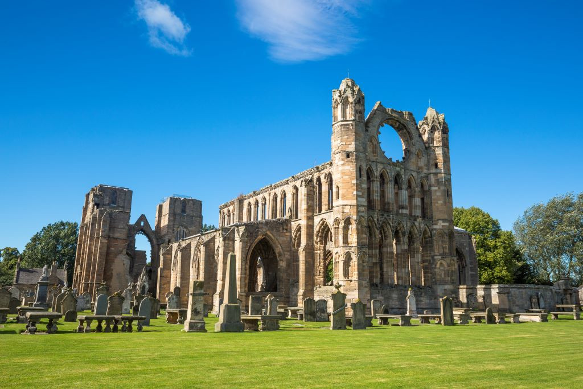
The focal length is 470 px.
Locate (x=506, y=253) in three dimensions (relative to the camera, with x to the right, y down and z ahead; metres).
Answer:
(22.23, 6.11, 48.03)

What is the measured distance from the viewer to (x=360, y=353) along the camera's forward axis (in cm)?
1022

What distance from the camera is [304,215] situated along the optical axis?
36.4m

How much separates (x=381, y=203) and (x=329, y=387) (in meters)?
29.1

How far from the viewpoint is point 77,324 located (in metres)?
18.5

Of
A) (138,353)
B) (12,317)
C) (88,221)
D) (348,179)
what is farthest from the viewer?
(88,221)

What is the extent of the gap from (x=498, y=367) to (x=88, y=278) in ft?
168

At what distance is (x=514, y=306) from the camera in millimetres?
31672

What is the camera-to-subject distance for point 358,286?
29703 millimetres

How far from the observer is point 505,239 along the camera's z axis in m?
48.4

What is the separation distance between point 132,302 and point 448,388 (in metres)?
33.5

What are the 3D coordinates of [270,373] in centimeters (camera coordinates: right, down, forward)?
(-34, 286, 746)

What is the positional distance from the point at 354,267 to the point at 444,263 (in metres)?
8.98

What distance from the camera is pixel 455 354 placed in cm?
1020

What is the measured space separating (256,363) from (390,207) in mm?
27364

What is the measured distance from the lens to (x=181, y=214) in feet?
212

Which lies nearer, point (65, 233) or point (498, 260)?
point (498, 260)

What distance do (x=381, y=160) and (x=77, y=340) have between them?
26.4 meters

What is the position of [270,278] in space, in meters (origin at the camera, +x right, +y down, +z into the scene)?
(-1.91, 7.53, 41.62)

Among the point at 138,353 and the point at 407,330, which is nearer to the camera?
the point at 138,353

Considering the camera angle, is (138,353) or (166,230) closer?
(138,353)

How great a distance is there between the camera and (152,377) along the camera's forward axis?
6922 millimetres

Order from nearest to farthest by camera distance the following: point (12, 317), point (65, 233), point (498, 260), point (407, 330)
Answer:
point (407, 330) < point (12, 317) < point (498, 260) < point (65, 233)
